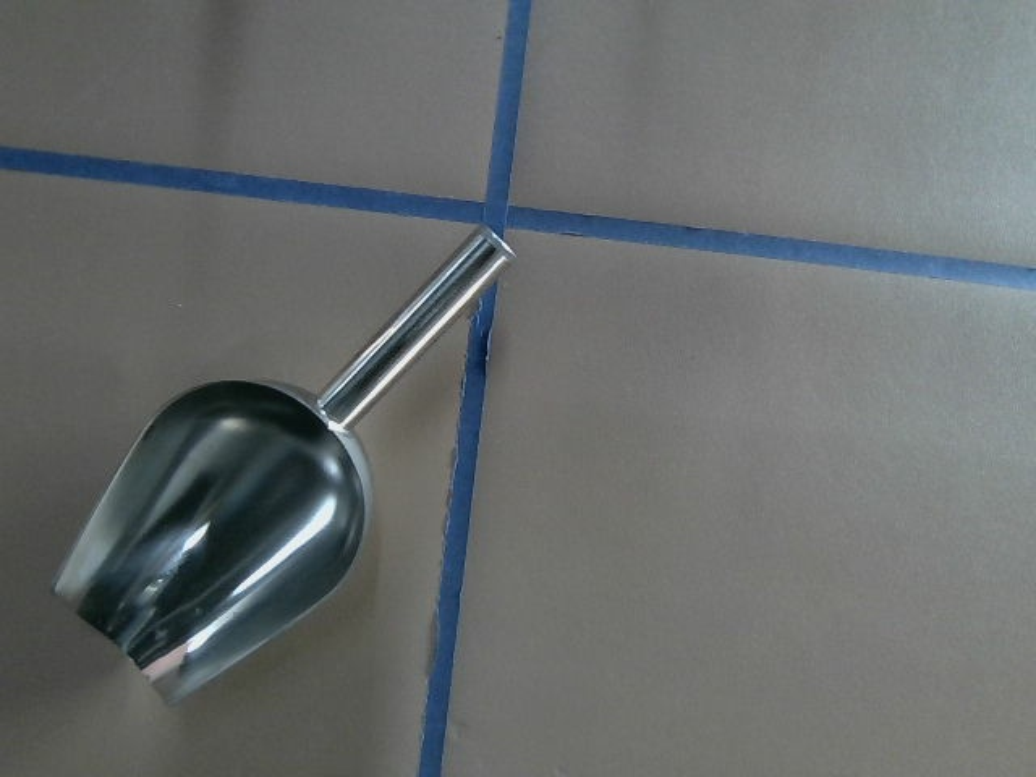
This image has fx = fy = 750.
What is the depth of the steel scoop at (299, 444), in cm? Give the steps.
True span ≈ 23.2 cm
Edge pixels: (112, 640), (498, 237)
Apparent span = √((498 − 112)² + (640 − 237)²) = 558 px
Distance from the camera = focal length × true span / apparent span = 750 × 23.2 / 558 = 31.2 cm
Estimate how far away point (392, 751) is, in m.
0.333
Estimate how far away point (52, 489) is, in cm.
33.1
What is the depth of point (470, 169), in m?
0.338
